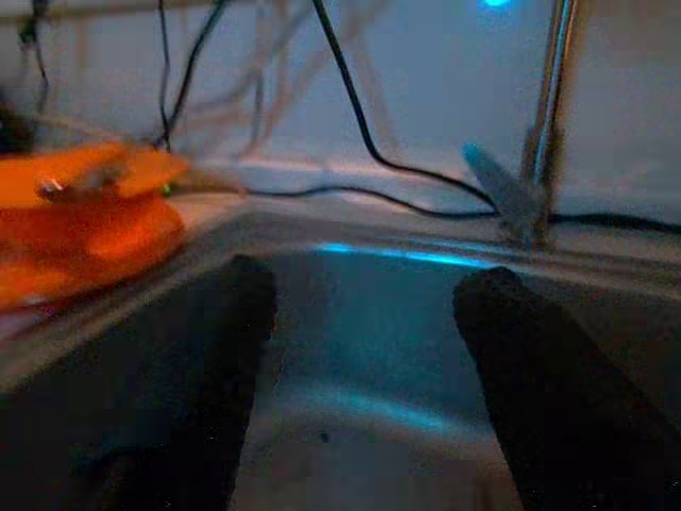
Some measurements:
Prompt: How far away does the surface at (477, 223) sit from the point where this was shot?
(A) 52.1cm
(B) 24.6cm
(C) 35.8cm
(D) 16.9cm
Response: C

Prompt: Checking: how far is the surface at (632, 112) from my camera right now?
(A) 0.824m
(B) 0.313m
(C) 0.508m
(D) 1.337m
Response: B

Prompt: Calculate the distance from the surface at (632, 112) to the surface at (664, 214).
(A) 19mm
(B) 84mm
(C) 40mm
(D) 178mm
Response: B

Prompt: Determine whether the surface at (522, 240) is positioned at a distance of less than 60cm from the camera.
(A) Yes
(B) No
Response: A

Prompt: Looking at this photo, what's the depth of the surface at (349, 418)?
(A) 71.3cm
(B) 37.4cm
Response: B

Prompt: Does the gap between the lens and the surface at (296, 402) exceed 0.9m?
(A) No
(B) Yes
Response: A

